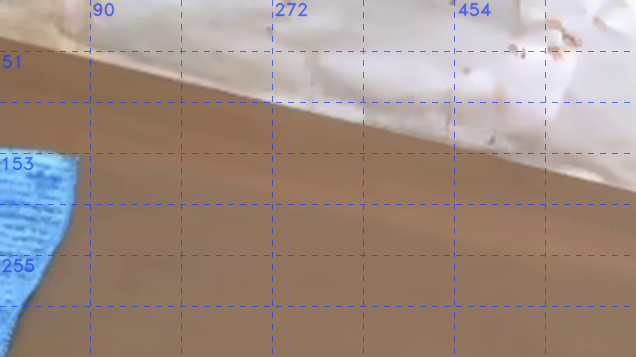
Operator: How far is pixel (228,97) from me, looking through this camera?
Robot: 599 millimeters.
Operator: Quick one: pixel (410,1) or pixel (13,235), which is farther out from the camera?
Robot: It would be pixel (410,1).
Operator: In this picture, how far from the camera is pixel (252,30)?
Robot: Roughly 593 millimeters.
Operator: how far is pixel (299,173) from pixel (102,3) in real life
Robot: Best guess: 190 millimeters.
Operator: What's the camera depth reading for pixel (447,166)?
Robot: Around 599 millimeters.
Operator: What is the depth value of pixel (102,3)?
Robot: Roughly 581 millimeters.
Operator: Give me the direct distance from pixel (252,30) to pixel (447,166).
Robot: That's roughly 174 millimeters.
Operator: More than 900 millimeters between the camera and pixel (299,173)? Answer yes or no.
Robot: No
